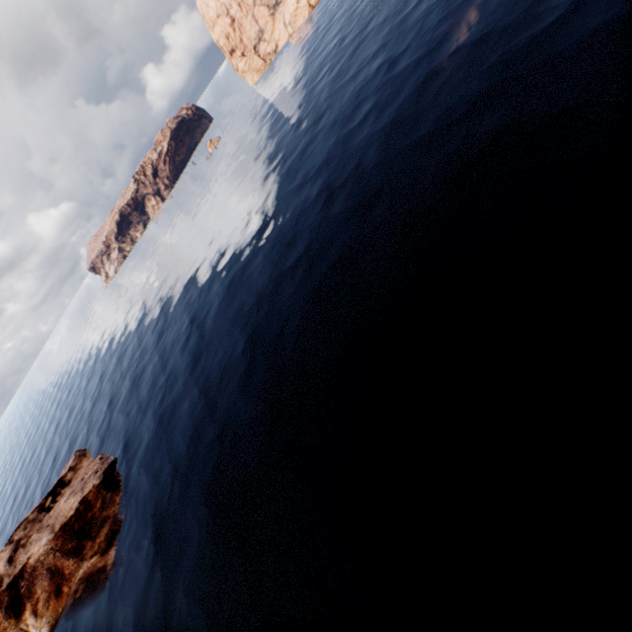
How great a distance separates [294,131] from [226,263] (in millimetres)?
26253

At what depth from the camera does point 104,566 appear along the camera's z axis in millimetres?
33844

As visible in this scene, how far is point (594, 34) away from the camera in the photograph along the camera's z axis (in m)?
19.9

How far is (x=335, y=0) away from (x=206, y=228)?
67.6 meters

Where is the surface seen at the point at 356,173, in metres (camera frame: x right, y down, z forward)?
(4.31, -15.00, 33.22)

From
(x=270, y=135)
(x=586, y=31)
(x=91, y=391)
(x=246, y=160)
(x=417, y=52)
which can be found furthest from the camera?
(x=91, y=391)

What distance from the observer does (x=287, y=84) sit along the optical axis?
74688 millimetres

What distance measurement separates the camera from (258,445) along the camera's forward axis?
25.0 metres

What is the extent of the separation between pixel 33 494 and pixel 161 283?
55576 mm

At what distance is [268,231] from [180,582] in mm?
37408

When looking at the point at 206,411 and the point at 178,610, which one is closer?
the point at 178,610

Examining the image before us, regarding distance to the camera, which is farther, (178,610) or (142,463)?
(142,463)

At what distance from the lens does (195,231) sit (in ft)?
245

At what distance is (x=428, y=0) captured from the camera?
39938mm

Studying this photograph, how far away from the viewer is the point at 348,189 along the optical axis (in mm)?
33000

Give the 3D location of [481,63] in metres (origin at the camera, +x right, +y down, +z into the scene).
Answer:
(13.97, -21.31, 26.69)

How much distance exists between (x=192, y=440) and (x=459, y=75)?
43.0m

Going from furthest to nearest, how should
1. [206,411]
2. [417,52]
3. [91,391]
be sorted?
[91,391] → [417,52] → [206,411]

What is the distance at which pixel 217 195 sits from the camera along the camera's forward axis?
7500 cm

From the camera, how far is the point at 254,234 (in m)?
46.3

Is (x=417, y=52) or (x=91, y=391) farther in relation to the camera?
(x=91, y=391)

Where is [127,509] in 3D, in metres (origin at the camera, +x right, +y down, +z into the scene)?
(-21.39, 21.96, 35.94)

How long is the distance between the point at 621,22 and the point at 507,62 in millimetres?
6868
